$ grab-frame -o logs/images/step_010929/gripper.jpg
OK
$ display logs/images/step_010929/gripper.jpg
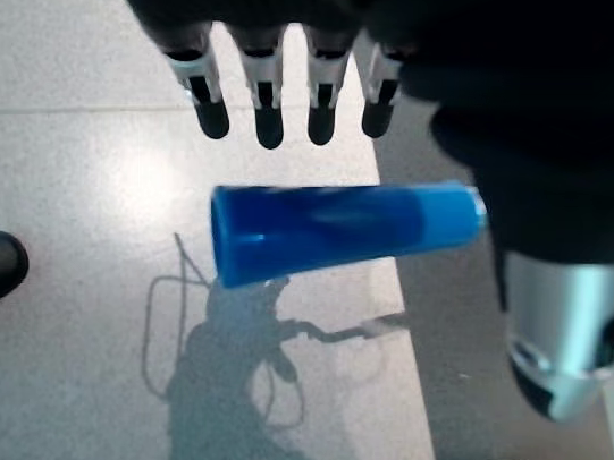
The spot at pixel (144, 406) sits 35.8 cm from the camera.
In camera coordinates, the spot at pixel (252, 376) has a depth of 39.8 cm.
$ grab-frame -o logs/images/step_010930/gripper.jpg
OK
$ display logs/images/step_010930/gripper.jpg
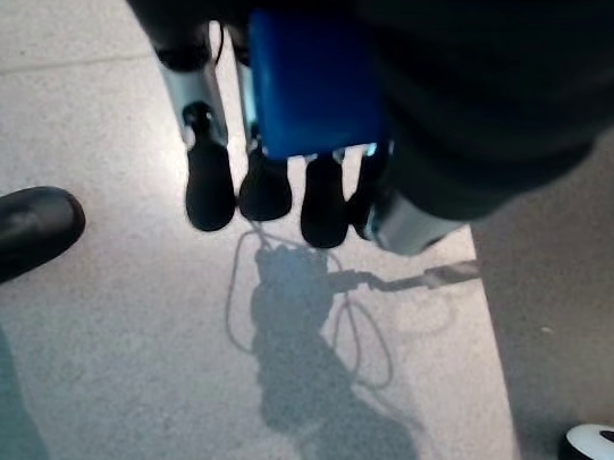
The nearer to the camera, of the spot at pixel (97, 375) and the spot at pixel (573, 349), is the spot at pixel (97, 375).
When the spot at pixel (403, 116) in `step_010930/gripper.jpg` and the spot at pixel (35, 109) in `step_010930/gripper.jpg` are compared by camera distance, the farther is the spot at pixel (35, 109) in `step_010930/gripper.jpg`.
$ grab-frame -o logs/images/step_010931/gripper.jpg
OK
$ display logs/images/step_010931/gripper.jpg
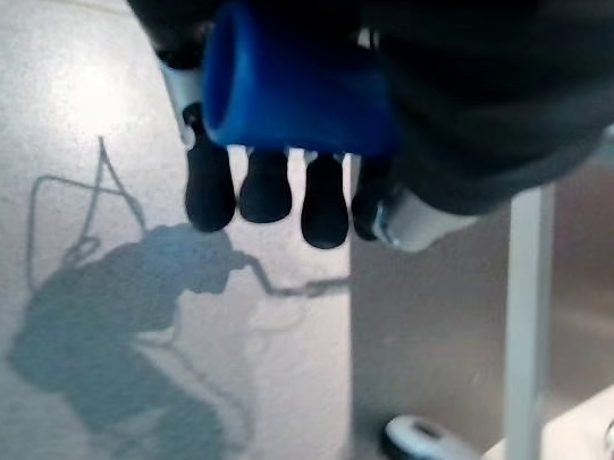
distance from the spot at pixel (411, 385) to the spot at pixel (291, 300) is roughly 25.8 cm
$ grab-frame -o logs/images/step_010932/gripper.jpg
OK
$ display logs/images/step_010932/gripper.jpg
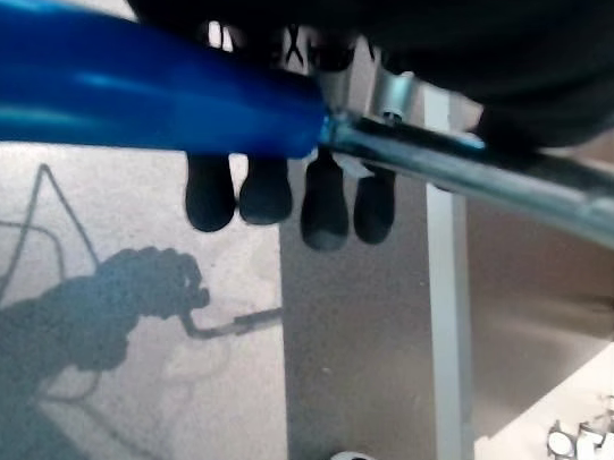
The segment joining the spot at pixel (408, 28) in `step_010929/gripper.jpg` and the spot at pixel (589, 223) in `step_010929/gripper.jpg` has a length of 5.5 cm.
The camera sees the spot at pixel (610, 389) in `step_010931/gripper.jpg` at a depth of 83.9 cm.
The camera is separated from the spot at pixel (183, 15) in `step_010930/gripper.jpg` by 8.2 cm.
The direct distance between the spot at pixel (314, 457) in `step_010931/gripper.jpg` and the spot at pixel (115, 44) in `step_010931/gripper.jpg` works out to 54.7 cm.
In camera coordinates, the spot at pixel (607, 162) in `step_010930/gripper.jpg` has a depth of 46.5 cm.
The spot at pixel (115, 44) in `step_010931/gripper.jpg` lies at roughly 37.0 cm from the camera.
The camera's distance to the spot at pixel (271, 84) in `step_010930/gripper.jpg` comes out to 8.9 cm.
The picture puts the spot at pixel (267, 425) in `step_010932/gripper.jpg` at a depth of 44.8 cm.
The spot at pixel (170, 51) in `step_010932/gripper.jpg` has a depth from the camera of 7.8 cm.
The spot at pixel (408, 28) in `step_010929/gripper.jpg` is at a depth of 6.0 cm.
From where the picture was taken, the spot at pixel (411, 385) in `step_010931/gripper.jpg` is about 54.5 cm away.
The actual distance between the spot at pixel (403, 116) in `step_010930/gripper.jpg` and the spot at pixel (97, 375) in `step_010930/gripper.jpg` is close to 38.9 cm.
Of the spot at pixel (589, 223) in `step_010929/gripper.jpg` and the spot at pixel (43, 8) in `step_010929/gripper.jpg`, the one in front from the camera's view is the spot at pixel (589, 223) in `step_010929/gripper.jpg`.
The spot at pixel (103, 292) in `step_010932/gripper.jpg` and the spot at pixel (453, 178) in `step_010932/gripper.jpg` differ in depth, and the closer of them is the spot at pixel (453, 178) in `step_010932/gripper.jpg`.
